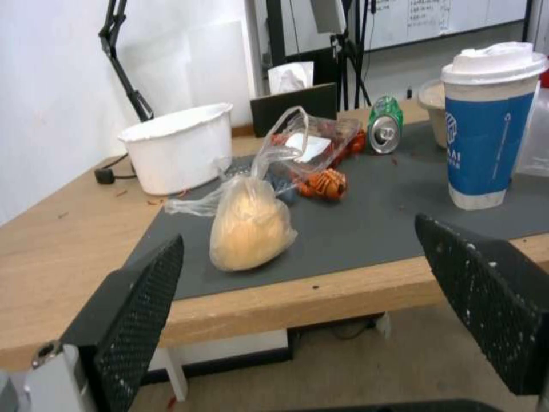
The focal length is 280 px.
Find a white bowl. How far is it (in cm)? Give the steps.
Pixel: (179, 146)
Endpoints: (133, 165), (231, 135)
Size in the image = √((231 - 133)² + (165 - 135)²) = 102 px
Real size ≈ 18.5 cm
Distance = focal length · real size / size in the image = 280 · 18.5 / 102 = 50.8 cm
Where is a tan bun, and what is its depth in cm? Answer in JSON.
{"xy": [249, 225], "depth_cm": 27.5}
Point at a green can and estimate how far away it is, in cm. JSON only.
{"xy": [384, 124], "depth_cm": 49.2}
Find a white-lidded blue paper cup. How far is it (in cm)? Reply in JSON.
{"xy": [488, 122], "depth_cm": 27.9}
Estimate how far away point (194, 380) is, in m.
1.21
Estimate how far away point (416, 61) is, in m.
2.64
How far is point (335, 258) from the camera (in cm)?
29.0
